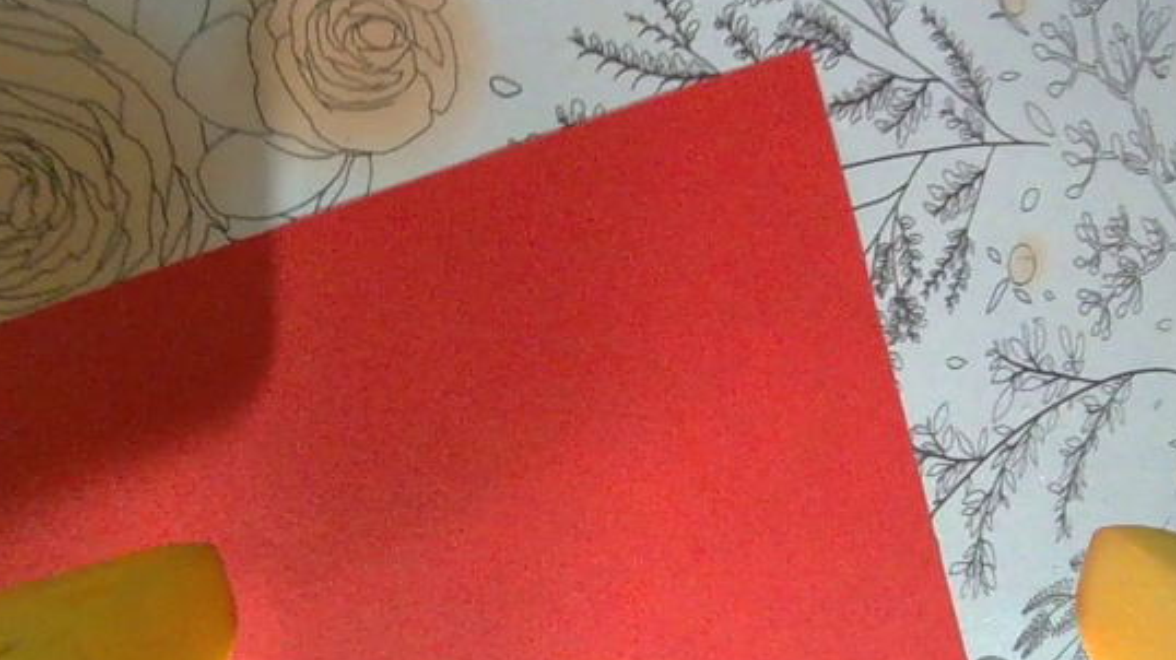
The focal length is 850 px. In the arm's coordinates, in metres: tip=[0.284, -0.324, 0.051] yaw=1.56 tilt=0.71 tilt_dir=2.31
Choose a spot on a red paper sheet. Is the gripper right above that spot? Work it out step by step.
Red paper sheet: at (530, 431)
Going straight down, the gripper lands at: (526, 509)
Error right in the picture ≈ 0.001 m
Error up in the picture ≈ 0.011 m
Picture right, in the arm's axes = (cos(yaw), sin(yaw)) = (cos(1.56), sin(1.56)) = (0.011, 1.000)
Picture up, in the arm's axes = (-sin(yaw), cos(yaw)) = (-1.000, 0.011)
Move = error right · picture right + error up · picture up = 0.001 · (0.011, 1.000) + 0.011 · (-1.000, 0.011) = (-0.011, 0.001) m
Target = tip + move = (0.284, -0.324) + (-0.011, 0.001) = (0.273, -0.323) m
Length of the move = √((-0.011)² + 0.001²) = 0.011 m
Lined up (within 0.02 m)? 0.011 < 0.02, so yes
